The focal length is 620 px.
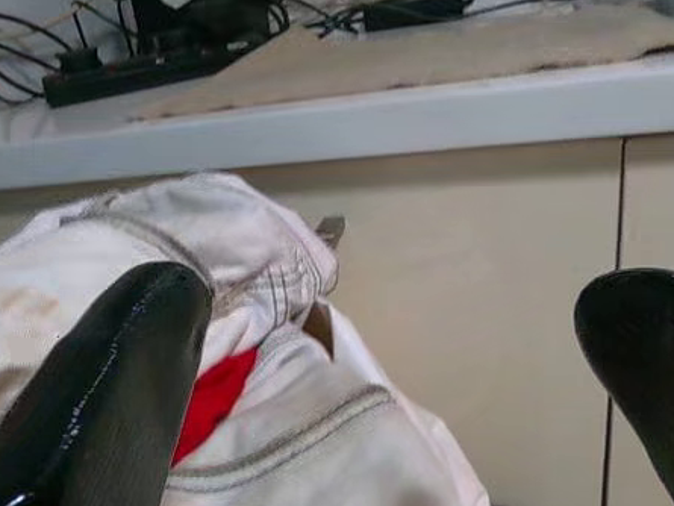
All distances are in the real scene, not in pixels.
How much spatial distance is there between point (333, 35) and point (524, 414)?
1.657 ft

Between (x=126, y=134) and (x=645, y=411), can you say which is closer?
(x=645, y=411)

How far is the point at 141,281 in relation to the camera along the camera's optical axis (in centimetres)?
8.9

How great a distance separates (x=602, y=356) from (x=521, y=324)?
1.168ft

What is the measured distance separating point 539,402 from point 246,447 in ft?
0.99

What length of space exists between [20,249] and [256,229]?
10.2cm

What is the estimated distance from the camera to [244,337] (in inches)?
11.48

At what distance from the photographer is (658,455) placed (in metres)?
0.09

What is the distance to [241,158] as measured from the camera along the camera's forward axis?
0.42 meters

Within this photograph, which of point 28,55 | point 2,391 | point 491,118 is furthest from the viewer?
point 28,55

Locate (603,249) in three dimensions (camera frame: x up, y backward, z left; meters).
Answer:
(0.002, -0.399, -0.174)

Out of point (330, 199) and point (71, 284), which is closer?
point (71, 284)

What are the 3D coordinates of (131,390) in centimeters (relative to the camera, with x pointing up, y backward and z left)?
(-1.6, -7.2, 2.4)

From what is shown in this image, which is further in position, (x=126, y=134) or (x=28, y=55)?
(x=28, y=55)

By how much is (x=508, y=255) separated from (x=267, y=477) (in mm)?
258

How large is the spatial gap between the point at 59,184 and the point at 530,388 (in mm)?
388

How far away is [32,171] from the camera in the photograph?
1.541ft

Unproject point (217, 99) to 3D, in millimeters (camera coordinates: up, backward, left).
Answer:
(121, -486, 95)

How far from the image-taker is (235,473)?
0.722ft

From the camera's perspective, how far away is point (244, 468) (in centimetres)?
22.0

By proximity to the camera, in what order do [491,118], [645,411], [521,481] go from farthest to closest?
1. [521,481]
2. [491,118]
3. [645,411]

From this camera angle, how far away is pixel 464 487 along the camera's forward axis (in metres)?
0.34

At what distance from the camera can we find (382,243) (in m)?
0.44
